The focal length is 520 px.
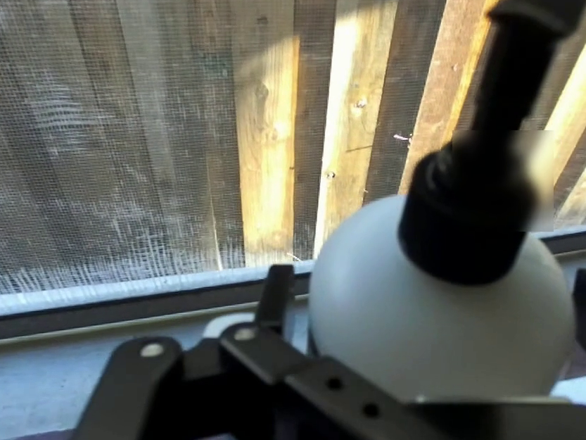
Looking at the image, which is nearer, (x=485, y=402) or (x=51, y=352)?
(x=485, y=402)

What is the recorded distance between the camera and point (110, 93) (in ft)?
0.709

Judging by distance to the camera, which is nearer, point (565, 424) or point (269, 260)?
point (565, 424)

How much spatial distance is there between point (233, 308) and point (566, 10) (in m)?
0.268

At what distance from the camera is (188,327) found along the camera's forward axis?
0.310 m

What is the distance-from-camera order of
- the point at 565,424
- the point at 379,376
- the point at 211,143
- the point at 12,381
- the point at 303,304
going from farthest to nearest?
the point at 303,304, the point at 12,381, the point at 211,143, the point at 379,376, the point at 565,424

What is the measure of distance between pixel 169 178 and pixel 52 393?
12.7cm

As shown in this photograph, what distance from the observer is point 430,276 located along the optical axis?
11.3 cm

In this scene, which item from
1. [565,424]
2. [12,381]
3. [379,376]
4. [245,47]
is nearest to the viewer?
[565,424]

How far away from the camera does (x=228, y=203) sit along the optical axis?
268 mm

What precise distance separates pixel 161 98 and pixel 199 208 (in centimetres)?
6.4

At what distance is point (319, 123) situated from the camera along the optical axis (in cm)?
24.5

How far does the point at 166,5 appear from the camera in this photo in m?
0.197

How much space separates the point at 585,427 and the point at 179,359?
76 millimetres

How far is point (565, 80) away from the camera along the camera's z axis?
0.265 meters

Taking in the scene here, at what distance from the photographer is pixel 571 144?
301mm

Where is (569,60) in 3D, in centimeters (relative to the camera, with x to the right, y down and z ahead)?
(14.2, -8.2, 25.6)

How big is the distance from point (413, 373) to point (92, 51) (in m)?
0.169

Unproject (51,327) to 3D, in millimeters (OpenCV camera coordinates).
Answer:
(-134, 60, 299)

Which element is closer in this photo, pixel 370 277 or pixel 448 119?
pixel 370 277

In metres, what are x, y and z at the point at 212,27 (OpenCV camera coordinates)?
(-0.031, -0.075, 0.205)

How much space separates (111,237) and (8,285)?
59 millimetres

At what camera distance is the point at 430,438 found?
0.073 metres
